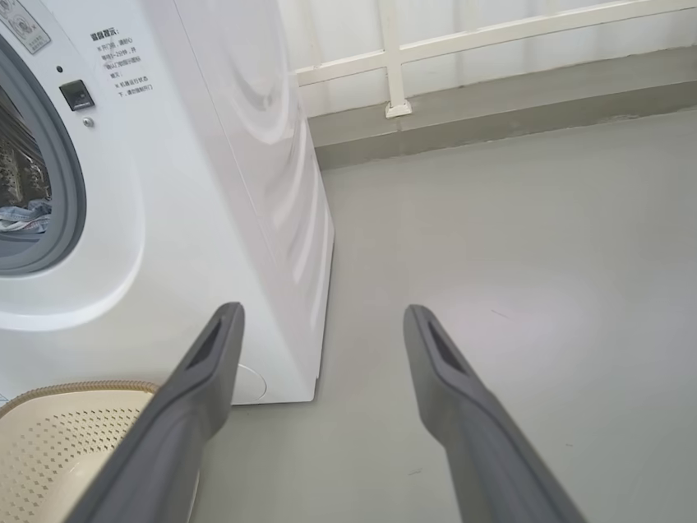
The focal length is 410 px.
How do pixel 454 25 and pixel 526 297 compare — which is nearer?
pixel 526 297

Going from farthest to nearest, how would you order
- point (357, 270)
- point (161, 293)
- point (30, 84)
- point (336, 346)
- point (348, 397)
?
point (357, 270) > point (336, 346) > point (348, 397) > point (161, 293) > point (30, 84)

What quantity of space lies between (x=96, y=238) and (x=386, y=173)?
0.772 metres

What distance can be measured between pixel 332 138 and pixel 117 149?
2.737 ft

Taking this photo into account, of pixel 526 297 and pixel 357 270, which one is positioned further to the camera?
pixel 357 270

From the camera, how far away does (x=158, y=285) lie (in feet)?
1.397

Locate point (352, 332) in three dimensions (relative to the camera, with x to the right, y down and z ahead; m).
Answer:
(0.006, 0.115, 0.671)

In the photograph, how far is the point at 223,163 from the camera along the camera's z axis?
1.175ft

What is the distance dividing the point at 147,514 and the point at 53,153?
15.55 inches

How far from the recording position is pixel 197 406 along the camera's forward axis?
0.078m

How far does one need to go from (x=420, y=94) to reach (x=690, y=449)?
1.070 metres

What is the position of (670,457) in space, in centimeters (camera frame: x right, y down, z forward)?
(33.7, 20.6, 45.4)

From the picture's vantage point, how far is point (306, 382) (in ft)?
1.772

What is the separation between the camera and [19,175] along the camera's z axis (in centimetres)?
50.5

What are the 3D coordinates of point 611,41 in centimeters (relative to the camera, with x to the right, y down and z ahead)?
(72.3, -60.7, 115.7)

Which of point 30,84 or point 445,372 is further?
point 30,84

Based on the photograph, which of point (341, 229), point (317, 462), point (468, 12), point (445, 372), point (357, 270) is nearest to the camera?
point (445, 372)

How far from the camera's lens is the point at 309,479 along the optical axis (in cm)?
50.5

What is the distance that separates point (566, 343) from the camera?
0.586 meters

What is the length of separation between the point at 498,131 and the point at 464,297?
0.575 metres

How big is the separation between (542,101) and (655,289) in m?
0.601

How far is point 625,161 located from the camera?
0.885 m

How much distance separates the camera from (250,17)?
0.442m
